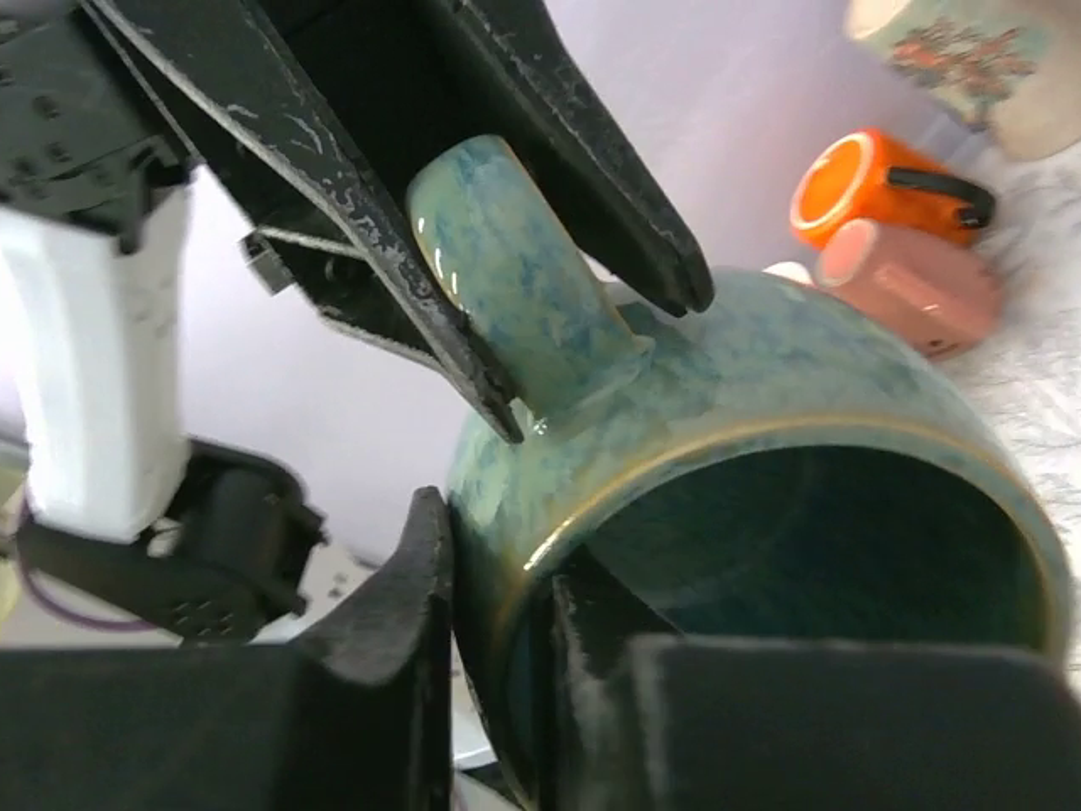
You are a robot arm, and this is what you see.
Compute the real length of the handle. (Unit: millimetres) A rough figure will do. 40 millimeters
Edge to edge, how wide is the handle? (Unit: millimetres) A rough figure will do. 18 millimeters
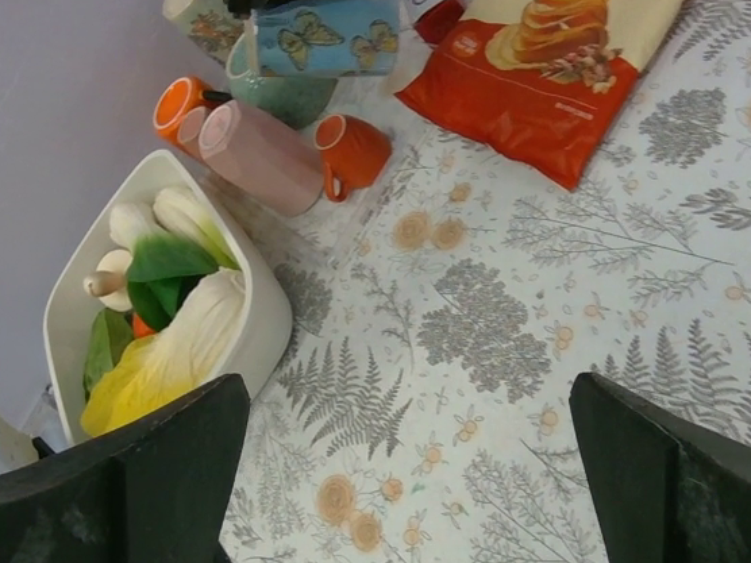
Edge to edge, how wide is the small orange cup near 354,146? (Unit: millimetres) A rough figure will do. 68 millimeters
